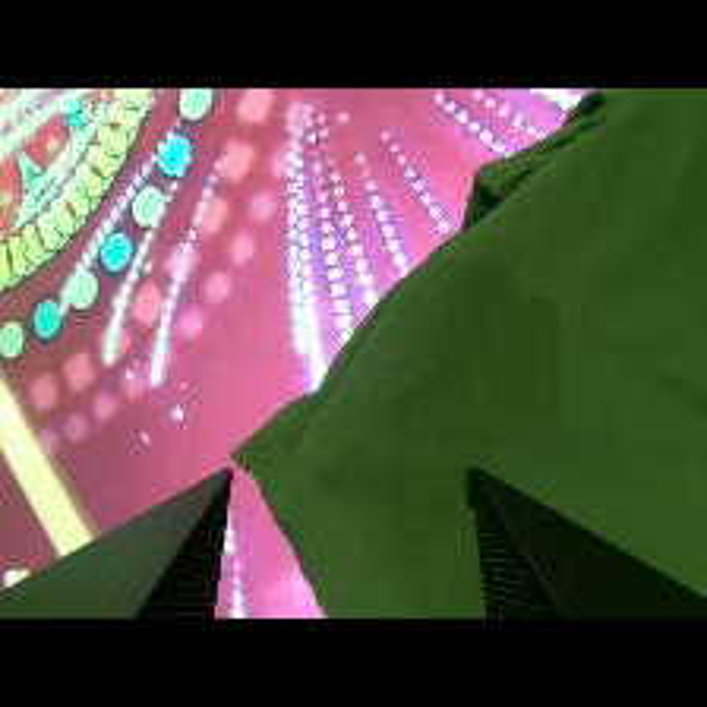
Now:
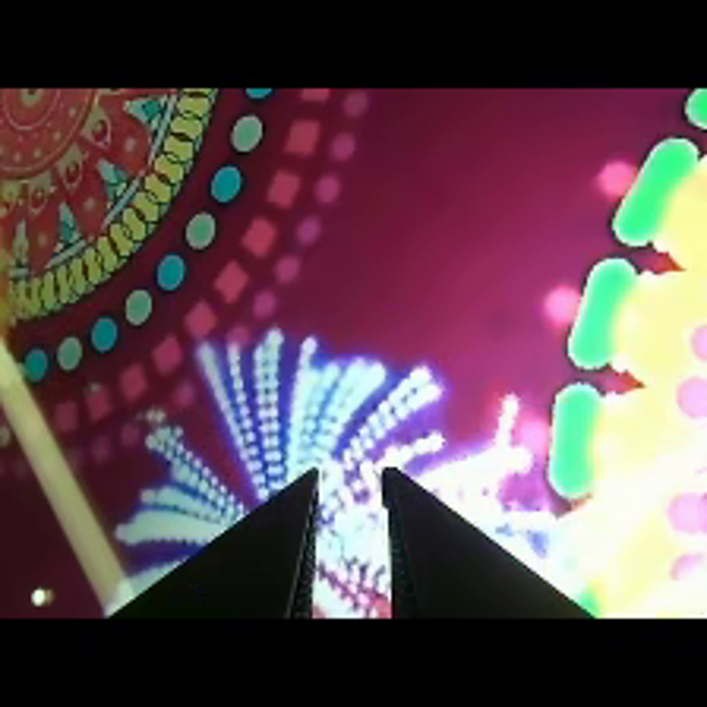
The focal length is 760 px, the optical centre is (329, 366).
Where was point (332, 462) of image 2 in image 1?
hidden
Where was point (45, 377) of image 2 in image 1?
out of view
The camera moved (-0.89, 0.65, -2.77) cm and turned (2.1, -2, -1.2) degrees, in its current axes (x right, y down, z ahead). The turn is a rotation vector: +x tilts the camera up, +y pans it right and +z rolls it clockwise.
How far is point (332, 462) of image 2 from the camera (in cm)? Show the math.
Match in image 1: hidden, so can't triangulate
Depth ≈ 38.9 cm
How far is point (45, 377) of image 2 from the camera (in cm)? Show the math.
Match in image 1: out of view, so can't triangulate
Depth ≈ 52.2 cm
